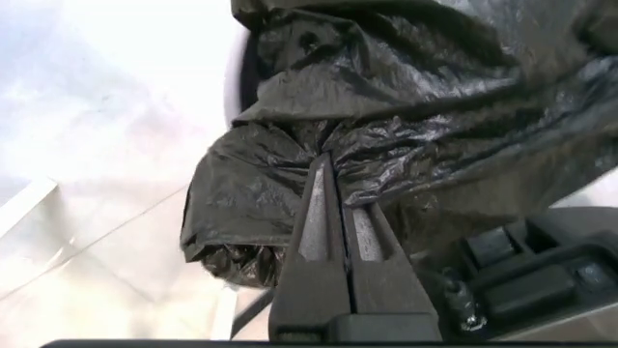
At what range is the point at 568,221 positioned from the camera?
0.497 meters

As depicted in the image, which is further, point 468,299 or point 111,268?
point 111,268

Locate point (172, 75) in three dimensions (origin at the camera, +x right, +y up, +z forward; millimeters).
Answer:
(-176, 131, 419)

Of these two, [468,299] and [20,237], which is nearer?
[468,299]

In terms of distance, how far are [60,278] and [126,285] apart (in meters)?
0.125

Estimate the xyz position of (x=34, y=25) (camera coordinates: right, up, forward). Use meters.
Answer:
(-0.324, 0.178, 0.376)

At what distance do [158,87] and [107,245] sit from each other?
0.335 metres

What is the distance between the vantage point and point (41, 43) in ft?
1.270

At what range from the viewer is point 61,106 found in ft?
1.423

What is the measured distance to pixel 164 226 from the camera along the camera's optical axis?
0.557 meters

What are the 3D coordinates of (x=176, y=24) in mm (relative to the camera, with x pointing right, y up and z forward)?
(-159, 185, 388)

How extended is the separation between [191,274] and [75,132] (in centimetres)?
32.7

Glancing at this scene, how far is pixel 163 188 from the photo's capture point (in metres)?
0.513

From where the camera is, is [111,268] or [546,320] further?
[111,268]

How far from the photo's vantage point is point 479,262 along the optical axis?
1.526 ft

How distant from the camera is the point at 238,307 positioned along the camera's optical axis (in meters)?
0.669

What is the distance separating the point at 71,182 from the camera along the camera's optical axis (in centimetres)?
50.3

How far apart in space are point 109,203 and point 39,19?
280mm

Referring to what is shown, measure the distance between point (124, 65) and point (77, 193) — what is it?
24.6cm

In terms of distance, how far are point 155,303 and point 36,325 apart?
0.285m

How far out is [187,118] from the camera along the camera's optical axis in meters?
0.450
